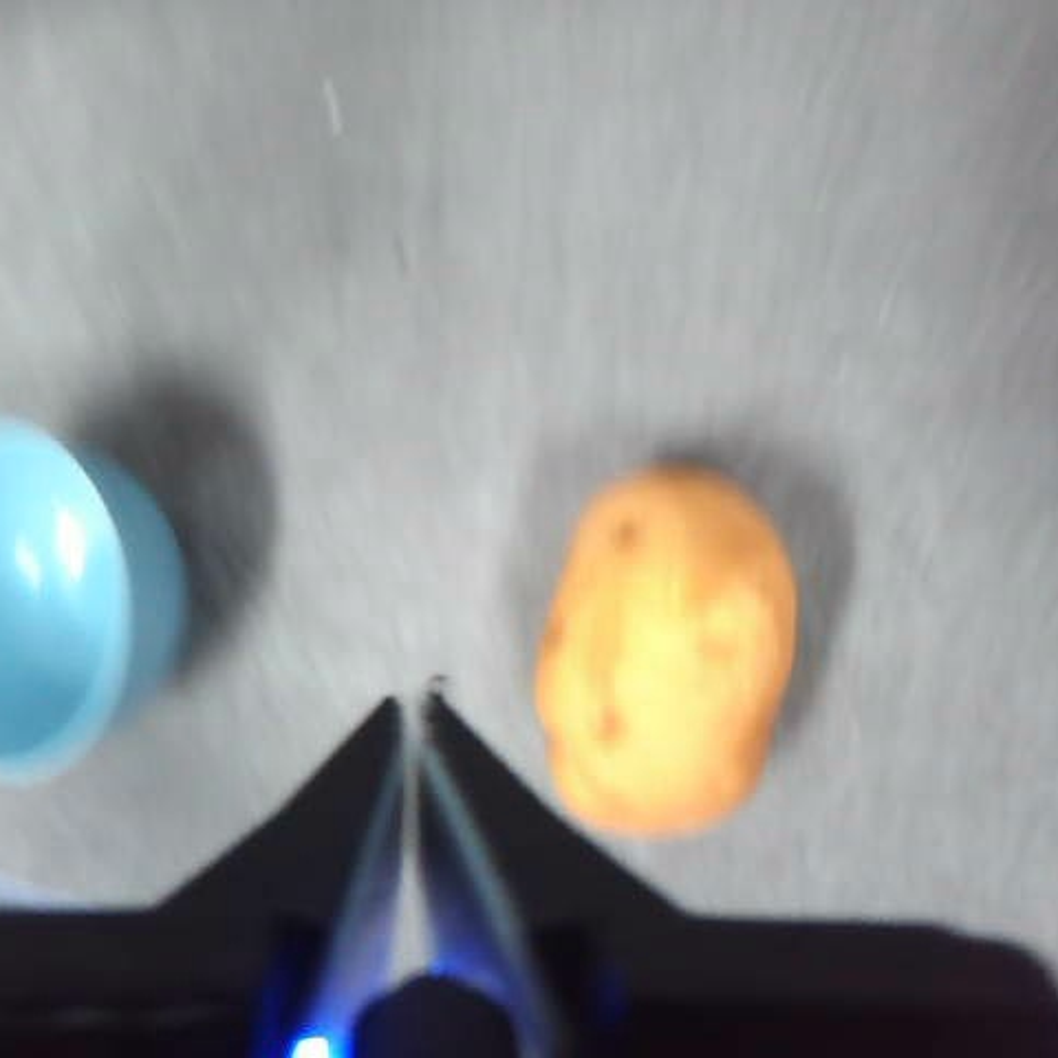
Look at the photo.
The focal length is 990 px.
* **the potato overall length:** 9.5 centimetres.
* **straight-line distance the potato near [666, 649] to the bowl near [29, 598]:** 27.3 centimetres.
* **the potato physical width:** 6.1 centimetres.
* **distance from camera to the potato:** 23.6 centimetres.
